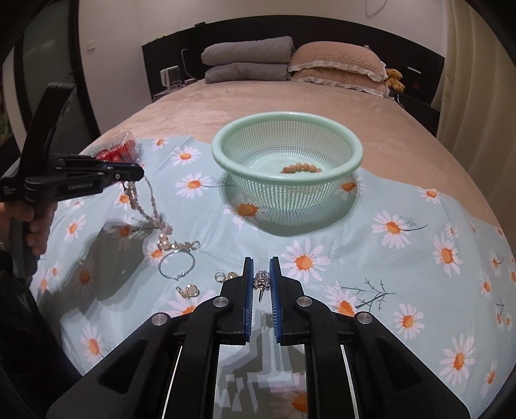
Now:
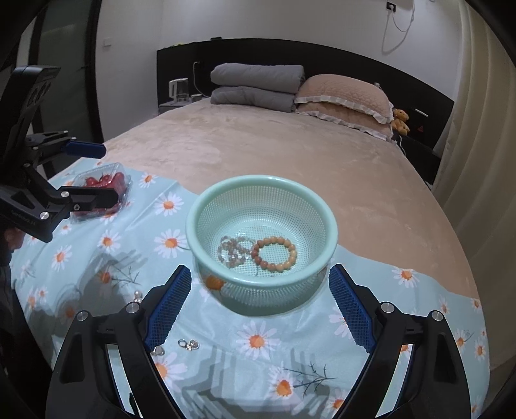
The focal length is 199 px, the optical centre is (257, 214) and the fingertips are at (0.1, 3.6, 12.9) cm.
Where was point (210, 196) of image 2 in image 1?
[232, 129]
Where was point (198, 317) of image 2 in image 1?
[234, 247]
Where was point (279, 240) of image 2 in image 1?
[304, 167]
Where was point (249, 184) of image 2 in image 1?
[269, 119]
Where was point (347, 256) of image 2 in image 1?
[372, 178]
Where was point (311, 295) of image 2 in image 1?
[348, 209]
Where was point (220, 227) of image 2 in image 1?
[244, 162]
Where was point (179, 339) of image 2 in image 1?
[216, 273]
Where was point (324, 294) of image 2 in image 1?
[361, 207]
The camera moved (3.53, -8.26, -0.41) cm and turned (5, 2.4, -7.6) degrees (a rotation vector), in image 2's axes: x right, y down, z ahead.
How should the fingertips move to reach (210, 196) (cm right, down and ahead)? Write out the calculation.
Match in image 1: (232, 129)
Lens distortion: too large to triangulate
Depth ~ 30.4 cm
Right of the camera ~ -7.3 cm
Down from the camera ~ -2.9 cm
Offset = (right, down, depth) - fingertips = (-7.3, -2.9, 30.4) - (0.1, 3.6, 12.9) = (-7.4, -6.5, 17.5) cm
Between the fingers? no
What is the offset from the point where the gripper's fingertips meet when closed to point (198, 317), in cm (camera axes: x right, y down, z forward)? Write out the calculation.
Match in image 1: (234, 247)
Lens distortion: too large to triangulate
Depth ~ 22.7 cm
Right of the camera ~ -7.7 cm
Down from the camera ~ 13.5 cm
Offset = (right, down, depth) - fingertips = (-7.7, 13.5, 22.7) - (0.1, 3.6, 12.9) = (-7.8, 9.9, 9.8) cm
Between the fingers? no
